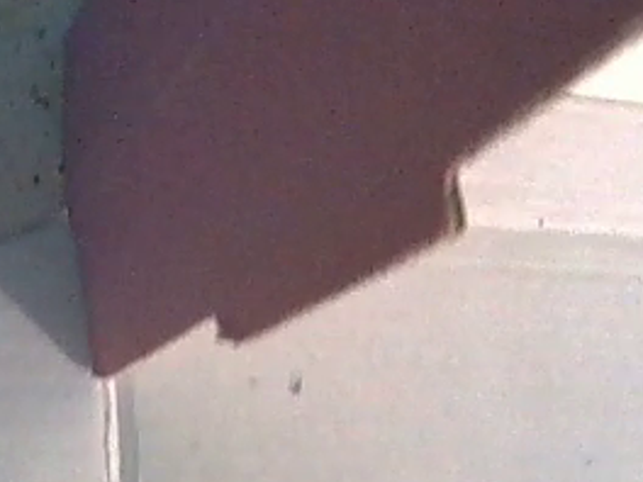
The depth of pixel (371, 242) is 75 millimeters.
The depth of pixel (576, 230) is 190 millimeters.
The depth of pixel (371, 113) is 74 millimeters.
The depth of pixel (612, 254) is 193 millimeters.
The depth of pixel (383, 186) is 73 millimeters.
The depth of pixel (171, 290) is 108 millimeters.
